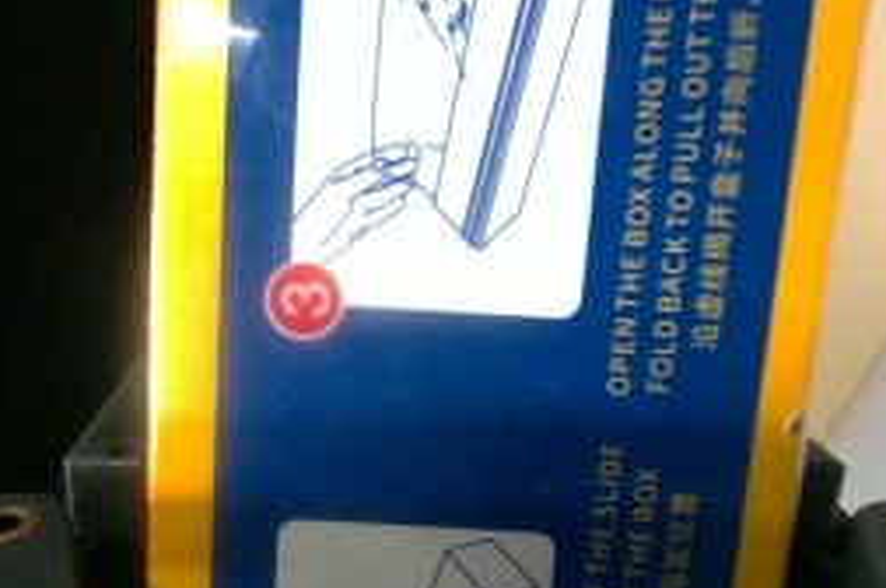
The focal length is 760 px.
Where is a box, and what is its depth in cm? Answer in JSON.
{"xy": [502, 131], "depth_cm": 6.5}
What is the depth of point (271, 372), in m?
0.069
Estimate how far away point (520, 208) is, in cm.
6.6
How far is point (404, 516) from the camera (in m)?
0.071
